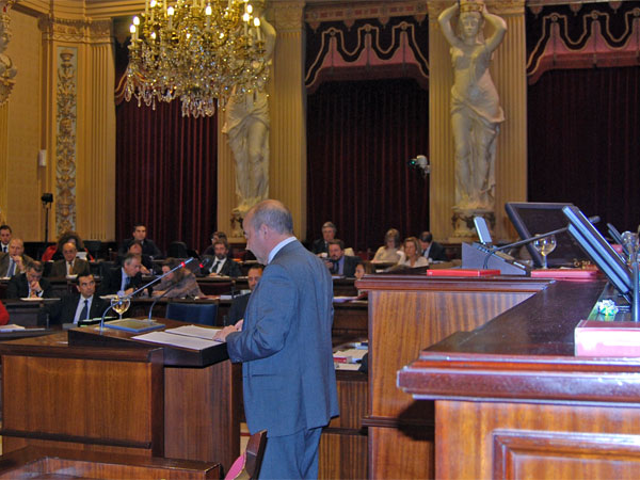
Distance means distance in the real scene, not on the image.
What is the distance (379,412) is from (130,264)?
18.8ft

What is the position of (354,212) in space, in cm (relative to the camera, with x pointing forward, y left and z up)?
(1259, -53, 41)

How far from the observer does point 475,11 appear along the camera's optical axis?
34.3 ft

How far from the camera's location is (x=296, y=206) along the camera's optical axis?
11890mm

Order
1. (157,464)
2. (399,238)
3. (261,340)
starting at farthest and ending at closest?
1. (399,238)
2. (261,340)
3. (157,464)

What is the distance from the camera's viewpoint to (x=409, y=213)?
1233 centimetres

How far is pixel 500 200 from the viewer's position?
11.3m

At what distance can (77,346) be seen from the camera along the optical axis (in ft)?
9.94

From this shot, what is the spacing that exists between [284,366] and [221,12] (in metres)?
5.96

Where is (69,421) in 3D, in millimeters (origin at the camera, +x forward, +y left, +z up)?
(3020, 911, -662)

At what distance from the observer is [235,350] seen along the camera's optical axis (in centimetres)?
276

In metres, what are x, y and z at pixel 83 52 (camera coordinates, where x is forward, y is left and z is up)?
(12.44, 3.54, 2.81)

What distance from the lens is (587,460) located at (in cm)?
88

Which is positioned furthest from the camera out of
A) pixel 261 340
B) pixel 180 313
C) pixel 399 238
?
pixel 399 238

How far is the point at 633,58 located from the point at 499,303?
9.80 m

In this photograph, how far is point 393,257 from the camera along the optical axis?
10103 millimetres

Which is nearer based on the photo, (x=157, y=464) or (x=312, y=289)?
(x=157, y=464)

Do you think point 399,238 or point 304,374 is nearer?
point 304,374

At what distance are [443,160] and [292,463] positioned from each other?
29.6ft

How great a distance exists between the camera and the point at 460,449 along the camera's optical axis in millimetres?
900

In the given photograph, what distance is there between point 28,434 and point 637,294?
8.00 ft

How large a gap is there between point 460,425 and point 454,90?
397 inches

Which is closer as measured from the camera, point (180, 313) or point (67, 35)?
point (180, 313)
